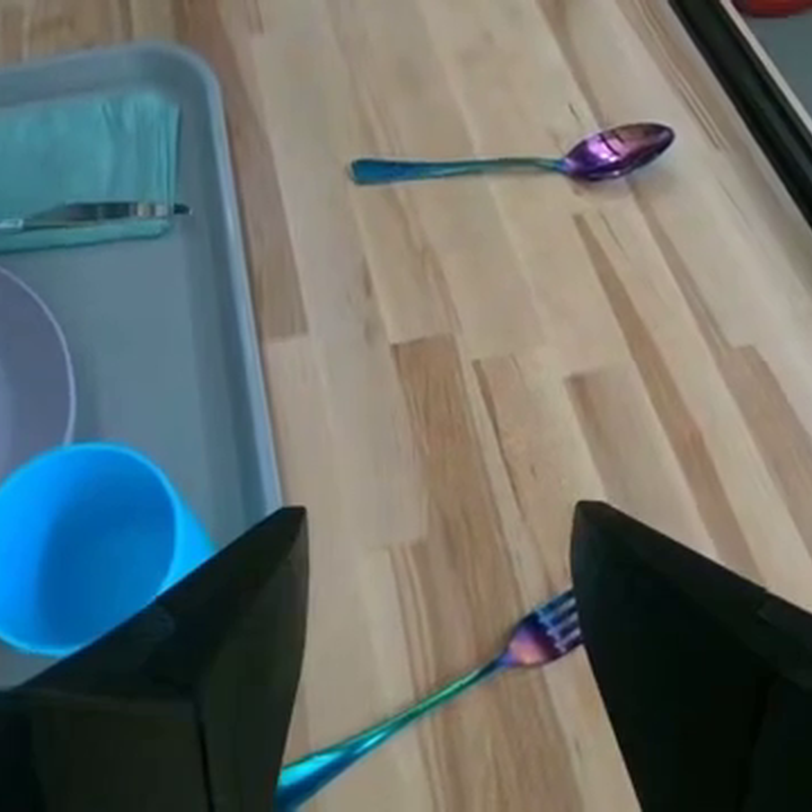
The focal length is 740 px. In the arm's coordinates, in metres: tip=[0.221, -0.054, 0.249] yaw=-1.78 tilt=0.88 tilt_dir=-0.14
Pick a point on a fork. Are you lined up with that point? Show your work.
Fork: at (470, 673)
Where the gripper would land, going straight down: (435, 730)
Gap right in the picture ≈ 0.017 m
Gap up in the picture ≈ 0.024 m
Picture right, in the arm's axes = (cos(yaw), sin(yaw)) = (cos(-1.78), sin(-1.78)) = (-0.208, -0.978)
Picture up, in the arm's axes = (-sin(yaw), cos(yaw)) = (0.978, -0.208)
Move = gap right × picture right + gap up × picture up = 0.017 × (-0.208, -0.978) + 0.024 × (0.978, -0.208) = (0.020, -0.022) m
Target = tip + move = (0.221, -0.054) + (0.020, -0.022) = (0.241, -0.076) m
Distance to move = √(0.020² + (-0.022)²) = 0.030 m
Lined up (within 0.02 m)? 0.030 ≥ 0.02, so no
